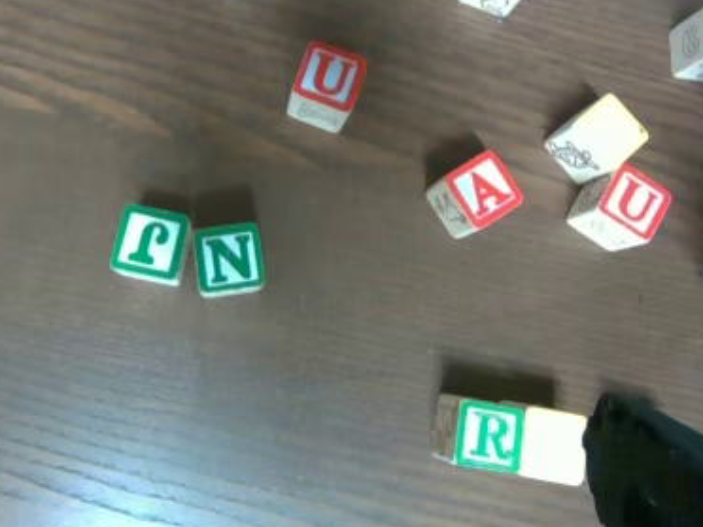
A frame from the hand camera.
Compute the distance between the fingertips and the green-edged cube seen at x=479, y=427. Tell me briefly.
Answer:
Close to 8.1 in.
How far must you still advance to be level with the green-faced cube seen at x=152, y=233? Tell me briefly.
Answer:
6.7 in along the approach axis.
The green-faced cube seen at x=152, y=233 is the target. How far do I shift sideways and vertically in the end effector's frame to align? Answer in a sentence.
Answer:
The gripper should go 2.2 in left and 2.2 in down.
